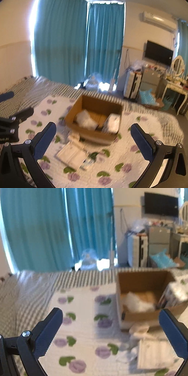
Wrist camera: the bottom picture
Which object lies further away from the lens, the open cardboard box at pixel <148, 281> or the spot at pixel <122, 194>?
Options: the open cardboard box at pixel <148, 281> | the spot at pixel <122, 194>
the spot at pixel <122, 194>
Camera-to-spot at pixel <80, 321> range?
Options: 164 centimeters | 40 centimeters | 19 centimeters | 80 centimeters
40 centimeters
Find the distance between the grey checked cover at pixel <31, 287> and the camera.
Options: 40 centimeters | 58 centimeters | 84 centimeters
58 centimeters
Is the spot at pixel <165, 193> or the spot at pixel <30, 245> the nearer one?
Options: the spot at pixel <165, 193> | the spot at pixel <30, 245>
the spot at pixel <30, 245>
How far away from the viewer does the spot at pixel <131, 338> sit?
Options: 19 centimeters | 29 centimeters
29 centimeters
From the camera's point of view, is the crumpled white soft bag at pixel <137, 303> more than 80 centimeters away?
Options: No | Yes
No
From this vantage point, how far off is the spot at pixel <107, 240>?
Options: 127 centimeters | 218 centimeters
218 centimeters
